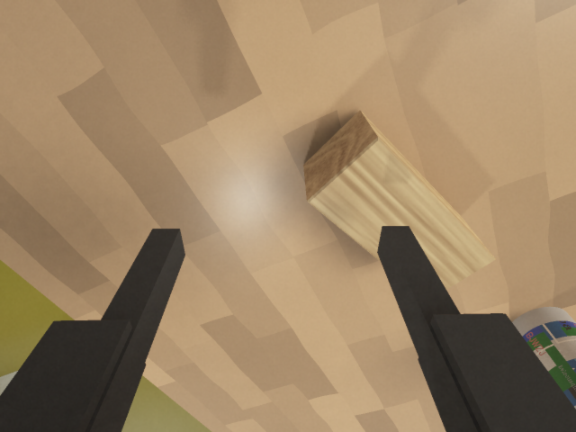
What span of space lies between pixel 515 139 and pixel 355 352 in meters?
0.224

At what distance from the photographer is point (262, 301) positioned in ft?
0.923

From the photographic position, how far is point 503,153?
8.27 inches

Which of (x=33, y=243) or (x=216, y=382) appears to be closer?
(x=33, y=243)

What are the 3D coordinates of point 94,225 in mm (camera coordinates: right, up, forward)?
(-139, -7, 239)

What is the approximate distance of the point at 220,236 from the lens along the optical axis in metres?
0.245

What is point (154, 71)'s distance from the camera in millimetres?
184

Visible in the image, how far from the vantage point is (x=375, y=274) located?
265 mm

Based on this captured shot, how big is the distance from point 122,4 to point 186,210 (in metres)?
0.122

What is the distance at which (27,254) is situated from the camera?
0.832 feet

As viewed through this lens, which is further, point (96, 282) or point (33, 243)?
point (96, 282)

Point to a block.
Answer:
(389,196)

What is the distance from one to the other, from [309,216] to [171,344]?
0.621 feet

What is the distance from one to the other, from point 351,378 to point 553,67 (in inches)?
12.07

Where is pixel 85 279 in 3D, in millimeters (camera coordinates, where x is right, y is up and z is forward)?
(-163, -51, 268)

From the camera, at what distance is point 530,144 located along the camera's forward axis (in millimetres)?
207

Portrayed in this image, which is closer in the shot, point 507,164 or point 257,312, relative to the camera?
point 507,164

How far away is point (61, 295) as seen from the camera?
0.278 metres
